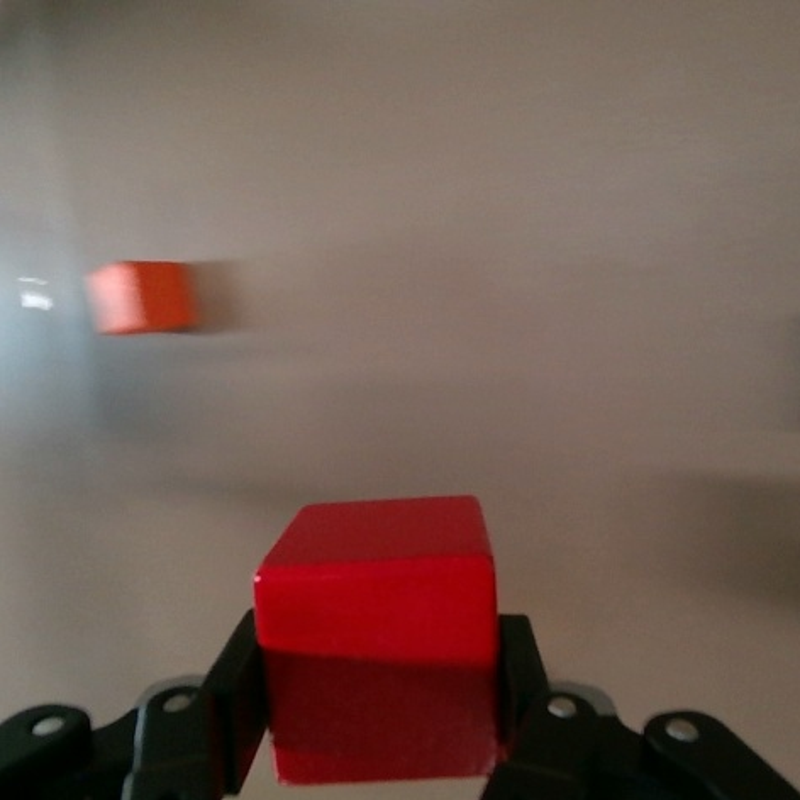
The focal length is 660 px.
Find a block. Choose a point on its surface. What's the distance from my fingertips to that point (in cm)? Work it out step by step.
Where the fingertips would meet: at (393, 648), depth ~ 16.4 cm
Block: at (380, 638), depth ~ 13.4 cm
Ahead = object depth - fingertip depth = 13.4 - 16.4 = -3.0 cm
Right of the fingertips ~ -0.1 cm
Down from the fingertips ~ -1.3 cm
Distance = sqrt(ahead**2 + right**2 + down**2) = sqrt((-3.0)**2 + (-0.1)**2 + (-1.3)**2) = 3.3 cm
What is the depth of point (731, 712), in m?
0.32
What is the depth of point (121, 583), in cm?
64.8
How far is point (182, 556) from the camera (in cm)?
57.7
